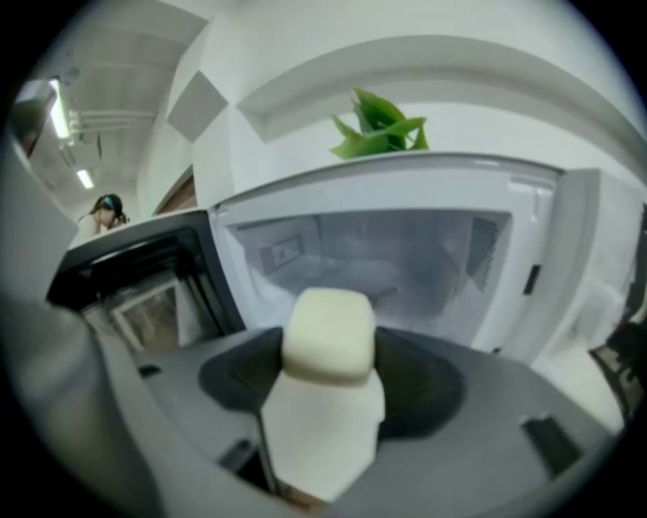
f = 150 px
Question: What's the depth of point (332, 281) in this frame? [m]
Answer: Around 0.354 metres

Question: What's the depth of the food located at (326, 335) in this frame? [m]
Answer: Around 0.085 metres

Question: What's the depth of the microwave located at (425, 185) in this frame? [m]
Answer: Around 0.074 metres

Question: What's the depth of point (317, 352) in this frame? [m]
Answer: Around 0.079 metres

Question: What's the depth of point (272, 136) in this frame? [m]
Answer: Around 0.568 metres

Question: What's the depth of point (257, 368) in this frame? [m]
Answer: Around 0.063 metres

